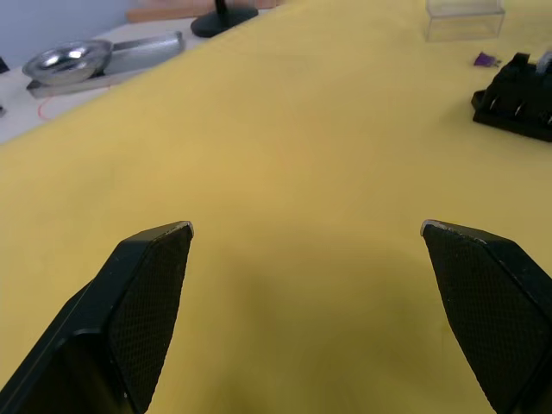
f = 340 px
From this vantage point, how far off is the surface at (144, 348)? Roughly is fine.
Answer: 68 mm
What's farther from the viewpoint: the surface at (497, 129) or the surface at (488, 314)?
Answer: the surface at (497, 129)
Estimate how far the surface at (117, 304) lies from the surface at (467, 94) in the physical scene. Roughly is fine.
Answer: 283 mm
Any idea how far the surface at (506, 241) is from the surface at (144, 348)? Roughly is fine.
Answer: 80 mm
What's the distance from my viewpoint to the surface at (506, 241)? Roughly is fine.
Answer: 75 mm
Which one is closer to the lens, the surface at (117, 304) or the surface at (467, 94), in this image?
Answer: the surface at (117, 304)
The surface at (488, 314) to the surface at (497, 129), how far? Roughly is fine.
Answer: 204 mm
